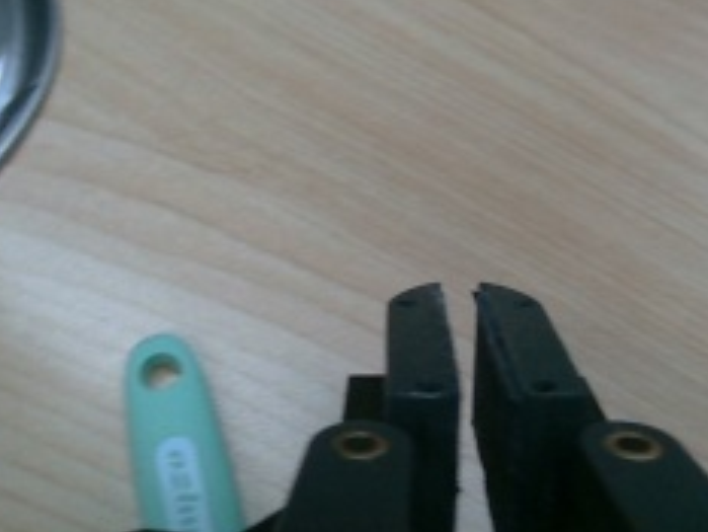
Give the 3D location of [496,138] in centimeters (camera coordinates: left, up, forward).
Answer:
(-3.7, 3.3, 17.0)

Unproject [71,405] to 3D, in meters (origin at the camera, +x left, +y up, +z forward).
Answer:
(0.055, -0.028, 0.132)

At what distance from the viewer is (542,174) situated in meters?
0.166

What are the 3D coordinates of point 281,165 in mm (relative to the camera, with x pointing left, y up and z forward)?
(17, 24, 161)

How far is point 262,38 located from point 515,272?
0.091 metres

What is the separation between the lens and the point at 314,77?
17.4 cm

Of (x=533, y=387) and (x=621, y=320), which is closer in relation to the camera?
(x=533, y=387)

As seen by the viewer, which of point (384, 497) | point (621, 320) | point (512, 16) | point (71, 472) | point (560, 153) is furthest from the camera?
point (512, 16)

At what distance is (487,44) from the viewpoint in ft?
0.607

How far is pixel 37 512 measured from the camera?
123mm

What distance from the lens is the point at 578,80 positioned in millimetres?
182

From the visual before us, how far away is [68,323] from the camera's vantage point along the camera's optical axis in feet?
0.457

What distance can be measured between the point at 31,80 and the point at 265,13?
61 mm

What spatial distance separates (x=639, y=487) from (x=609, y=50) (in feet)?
0.523

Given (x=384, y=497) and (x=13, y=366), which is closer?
(x=384, y=497)

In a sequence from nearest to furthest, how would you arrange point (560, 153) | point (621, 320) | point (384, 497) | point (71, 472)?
point (384, 497) < point (71, 472) < point (621, 320) < point (560, 153)

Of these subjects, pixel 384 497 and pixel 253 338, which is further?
pixel 253 338

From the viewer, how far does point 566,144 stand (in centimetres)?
17.1

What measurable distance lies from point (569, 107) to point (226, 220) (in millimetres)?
96

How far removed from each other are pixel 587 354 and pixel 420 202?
5.3cm

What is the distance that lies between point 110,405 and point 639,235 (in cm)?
12.7

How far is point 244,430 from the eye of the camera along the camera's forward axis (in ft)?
0.433

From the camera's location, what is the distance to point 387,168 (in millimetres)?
163
